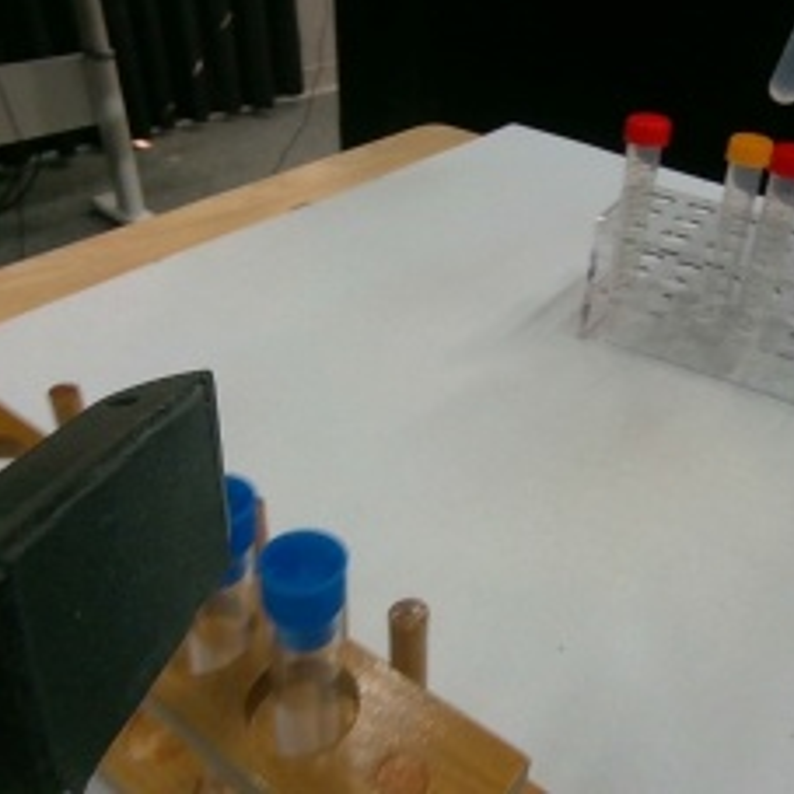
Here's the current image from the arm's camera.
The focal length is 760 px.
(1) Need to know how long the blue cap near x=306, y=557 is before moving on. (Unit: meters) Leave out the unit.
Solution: 0.022
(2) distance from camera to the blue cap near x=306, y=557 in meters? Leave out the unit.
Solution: 0.142
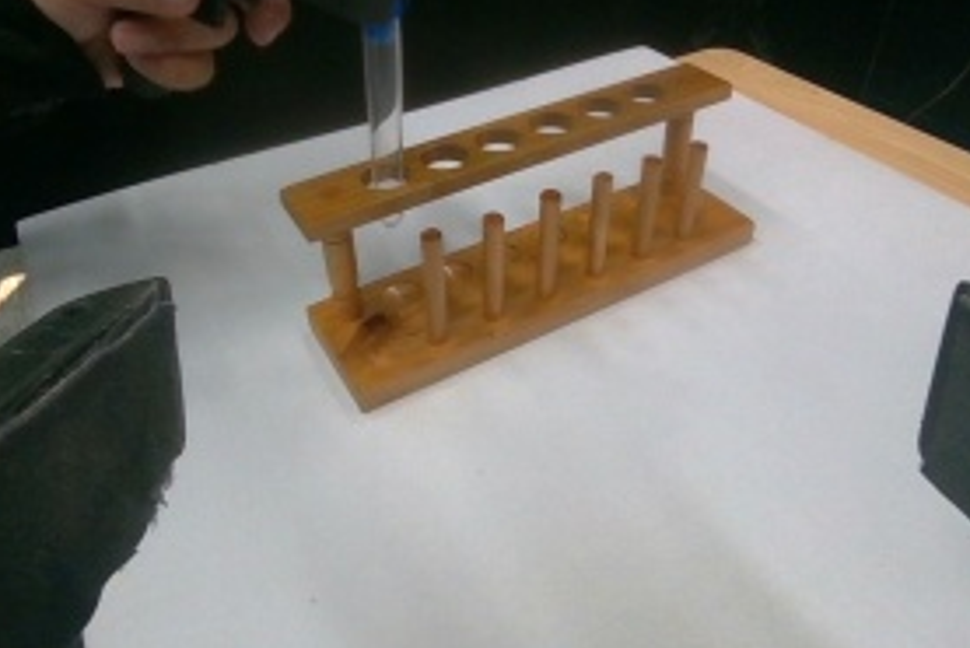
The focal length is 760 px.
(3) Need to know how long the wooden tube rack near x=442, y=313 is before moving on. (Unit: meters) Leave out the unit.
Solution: 0.198
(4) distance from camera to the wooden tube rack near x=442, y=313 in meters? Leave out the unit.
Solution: 0.348
